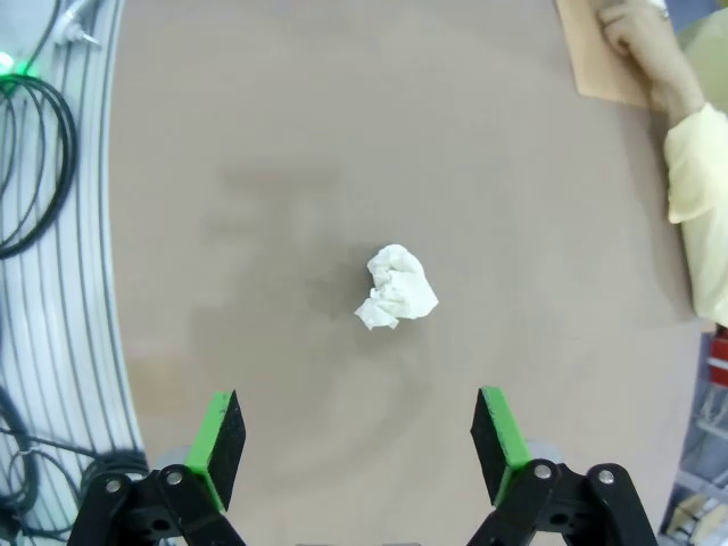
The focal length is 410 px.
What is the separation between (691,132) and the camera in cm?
28.4

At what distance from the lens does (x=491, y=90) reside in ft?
0.981

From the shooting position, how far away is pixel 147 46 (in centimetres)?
24.3

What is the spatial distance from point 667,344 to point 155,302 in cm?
49.3

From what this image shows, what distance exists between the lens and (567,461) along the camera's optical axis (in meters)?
0.350

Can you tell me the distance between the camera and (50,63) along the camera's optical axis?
1.088 ft

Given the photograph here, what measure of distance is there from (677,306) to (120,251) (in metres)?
0.532

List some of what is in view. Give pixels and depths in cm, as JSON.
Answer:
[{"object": "crumpled paper", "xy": [396, 288], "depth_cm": 26.5}, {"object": "worktop", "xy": [283, 138], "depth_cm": 27.2}]

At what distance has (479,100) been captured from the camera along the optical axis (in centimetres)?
29.8

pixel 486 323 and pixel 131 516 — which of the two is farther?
pixel 486 323

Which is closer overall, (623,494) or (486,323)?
(623,494)

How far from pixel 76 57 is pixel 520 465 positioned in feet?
1.830

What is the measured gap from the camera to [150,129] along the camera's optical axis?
0.252m

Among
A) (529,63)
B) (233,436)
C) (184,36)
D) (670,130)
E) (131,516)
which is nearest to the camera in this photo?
(131,516)

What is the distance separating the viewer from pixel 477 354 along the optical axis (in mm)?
316

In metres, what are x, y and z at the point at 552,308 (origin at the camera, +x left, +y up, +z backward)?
(-0.158, -0.021, -0.327)

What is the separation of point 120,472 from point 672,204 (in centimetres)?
67.0

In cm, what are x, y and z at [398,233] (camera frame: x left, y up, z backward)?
(-2.3, 3.6, -29.4)
